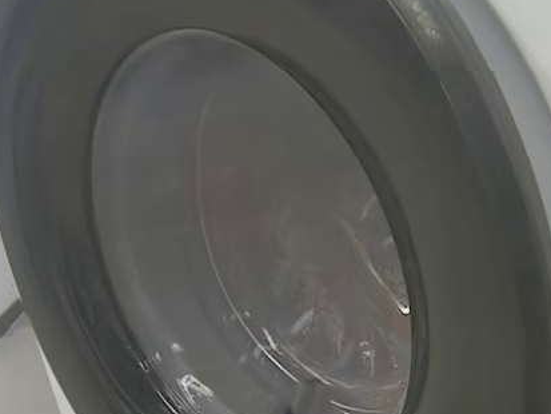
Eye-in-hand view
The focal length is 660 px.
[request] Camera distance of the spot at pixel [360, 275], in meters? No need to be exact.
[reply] Estimated at 0.38 meters.
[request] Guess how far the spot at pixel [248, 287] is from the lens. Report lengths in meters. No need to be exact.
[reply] 0.48 meters.
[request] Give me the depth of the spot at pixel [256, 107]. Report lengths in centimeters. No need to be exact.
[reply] Around 42 centimeters.
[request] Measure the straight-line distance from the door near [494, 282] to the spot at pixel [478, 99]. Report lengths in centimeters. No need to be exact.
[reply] Approximately 7 centimeters.
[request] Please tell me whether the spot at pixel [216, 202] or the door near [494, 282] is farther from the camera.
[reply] The spot at pixel [216, 202] is the farther one.
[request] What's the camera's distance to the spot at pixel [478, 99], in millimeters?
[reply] 242 millimeters or so.
